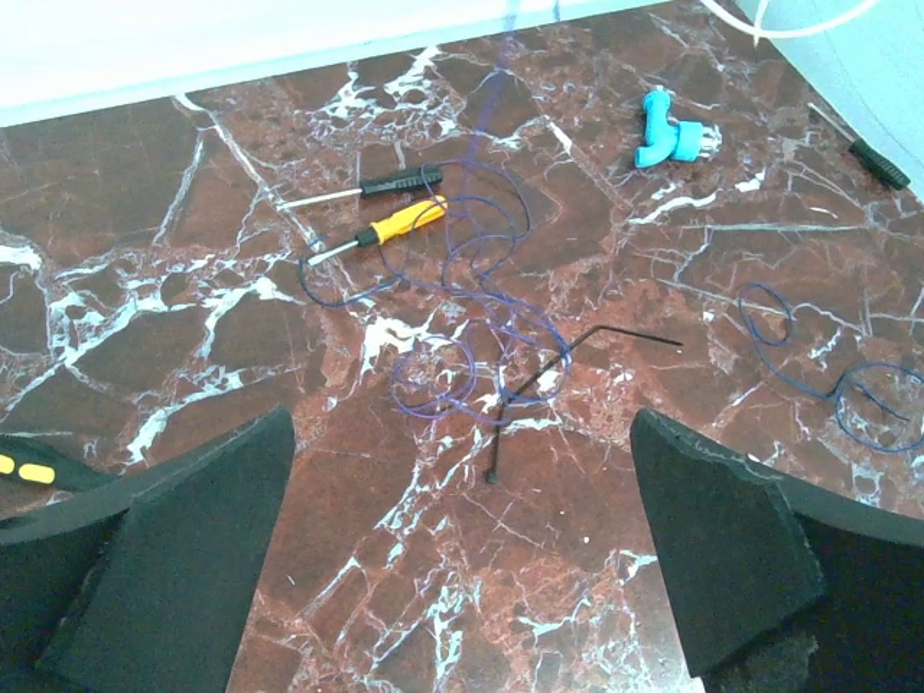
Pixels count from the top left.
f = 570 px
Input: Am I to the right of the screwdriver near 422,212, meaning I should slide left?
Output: Yes
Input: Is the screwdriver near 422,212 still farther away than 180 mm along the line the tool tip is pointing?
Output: Yes
